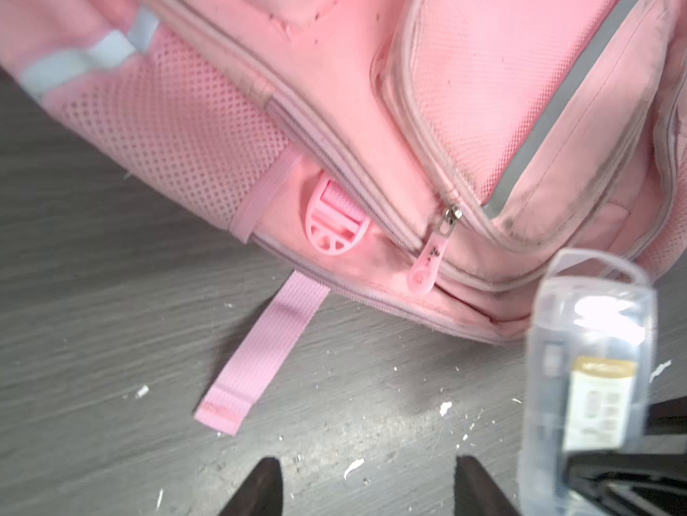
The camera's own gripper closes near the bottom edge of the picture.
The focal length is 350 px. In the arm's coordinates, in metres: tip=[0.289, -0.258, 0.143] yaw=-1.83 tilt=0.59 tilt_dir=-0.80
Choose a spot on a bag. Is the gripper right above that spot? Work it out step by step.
Bag: pixel (416, 133)
Going straight down, the gripper lands at: (290, 378)
Offset right in the image ≈ 0.039 m
Offset up in the image ≈ 0.112 m
Image right, in the arm's axes = (cos(yaw), sin(yaw)) = (cos(-1.83), sin(-1.83)) = (-0.256, -0.967)
Image up, in the arm's axes = (-sin(yaw), cos(yaw)) = (0.967, -0.256)
Move = offset right × image right + offset up × image up = 0.039 × (-0.256, -0.967) + 0.112 × (0.967, -0.256) = (0.098, -0.066) m
New position = tip + move = (0.289, -0.258) + (0.098, -0.066) = (0.387, -0.324) m
Length of the move = √(0.098² + (-0.066)²) = 0.118 m
Lined up (within 0.02 m)? 0.118 ≥ 0.02, so no
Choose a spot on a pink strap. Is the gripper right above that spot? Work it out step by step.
Pink strap: pixel (246, 375)
Going straight down, the gripper lands at: (290, 378)
Offset right in the image ≈ -0.026 m
Offset up in the image ≈ 0.005 m
Image right, in the arm's axes = (cos(yaw), sin(yaw)) = (cos(-1.83), sin(-1.83)) = (-0.256, -0.967)
Image up, in the arm's axes = (-sin(yaw), cos(yaw)) = (0.967, -0.256)
Move = offset right × image right + offset up × image up = -0.026 × (-0.256, -0.967) + 0.005 × (0.967, -0.256) = (0.011, 0.024) m
New position = tip + move = (0.289, -0.258) + (0.011, 0.024) = (0.300, -0.234) m
Length of the move = √(0.011² + 0.024²) = 0.026 m
Lined up (within 0.02 m)? 0.026 ≥ 0.02, so no
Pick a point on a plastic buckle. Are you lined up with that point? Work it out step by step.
Plastic buckle: pixel (337, 222)
Going straight down, the gripper lands at: (290, 378)
Offset right in the image ≈ 0.019 m
Offset up in the image ≈ 0.085 m
Image right, in the arm's axes = (cos(yaw), sin(yaw)) = (cos(-1.83), sin(-1.83)) = (-0.256, -0.967)
Image up, in the arm's axes = (-sin(yaw), cos(yaw)) = (0.967, -0.256)
Move = offset right × image right + offset up × image up = 0.019 × (-0.256, -0.967) + 0.085 × (0.967, -0.256) = (0.077, -0.040) m
New position = tip + move = (0.289, -0.258) + (0.077, -0.040) = (0.366, -0.298) m
Length of the move = √(0.077² + (-0.040)²) = 0.087 m
Lined up (within 0.02 m)? 0.087 ≥ 0.02, so no
